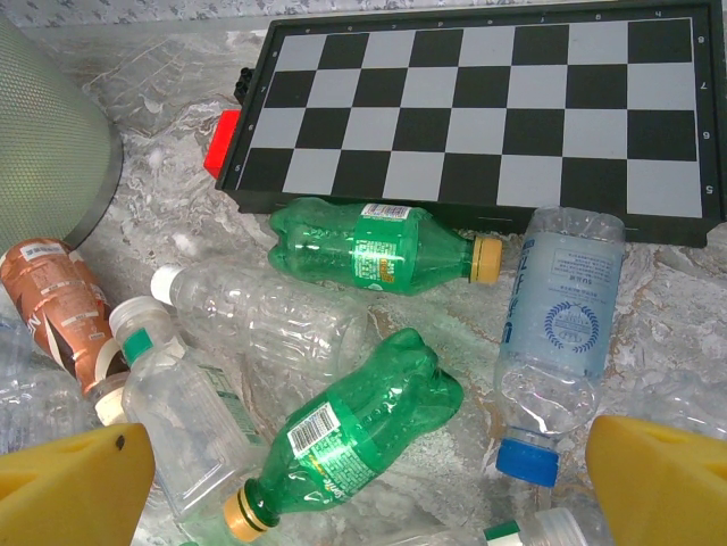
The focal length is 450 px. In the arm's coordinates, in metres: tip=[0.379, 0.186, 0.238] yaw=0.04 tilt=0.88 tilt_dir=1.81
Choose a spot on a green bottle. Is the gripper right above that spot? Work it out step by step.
Green bottle: at (377, 247)
Going straight down, the gripper lands at: (446, 460)
Offset right in the image ≈ -0.029 m
Offset up in the image ≈ 0.125 m
Image right, in the arm's axes = (cos(yaw), sin(yaw)) = (cos(0.04), sin(0.04)) = (0.999, 0.040)
Image up, in the arm's axes = (-sin(yaw), cos(yaw)) = (-0.040, 0.999)
Move = offset right × image right + offset up × image up = -0.029 × (0.999, 0.040) + 0.125 × (-0.040, 0.999) = (-0.034, 0.124) m
Goal = tip + move = (0.379, 0.186) + (-0.034, 0.124) = (0.345, 0.310) m
Length of the move = √((-0.034)² + 0.124²) = 0.129 m
Lined up (within 0.02 m)? 0.129 ≥ 0.02, so no
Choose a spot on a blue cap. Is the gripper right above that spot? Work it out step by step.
Blue cap: at (531, 463)
Going straight down, the gripper lands at: (446, 460)
Offset right in the image ≈ 0.048 m
Offset up in the image ≈ -0.003 m
Image right, in the arm's axes = (cos(yaw), sin(yaw)) = (cos(0.04), sin(0.04)) = (0.999, 0.040)
Image up, in the arm's axes = (-sin(yaw), cos(yaw)) = (-0.040, 0.999)
Move = offset right × image right + offset up × image up = 0.048 × (0.999, 0.040) + (-0.003) × (-0.040, 0.999) = (0.048, -0.001) m
Goal = tip + move = (0.379, 0.186) + (0.048, -0.001) = (0.427, 0.185) m
Length of the move = √(0.048² + (-0.001)²) = 0.048 m
Lined up (within 0.02 m)? 0.048 ≥ 0.02, so no
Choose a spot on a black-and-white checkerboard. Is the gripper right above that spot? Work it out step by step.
Black-and-white checkerboard: at (582, 108)
Going straight down, the gripper lands at: (446, 460)
Offset right in the image ≈ 0.117 m
Offset up in the image ≈ 0.223 m
Image right, in the arm's axes = (cos(yaw), sin(yaw)) = (cos(0.04), sin(0.04)) = (0.999, 0.040)
Image up, in the arm's axes = (-sin(yaw), cos(yaw)) = (-0.040, 0.999)
Move = offset right × image right + offset up × image up = 0.117 × (0.999, 0.040) + 0.223 × (-0.040, 0.999) = (0.108, 0.227) m
Goal = tip + move = (0.379, 0.186) + (0.108, 0.227) = (0.487, 0.413) m
Length of the move = √(0.108² + 0.227²) = 0.251 m
Lined up (within 0.02 m)? 0.251 ≥ 0.02, so no
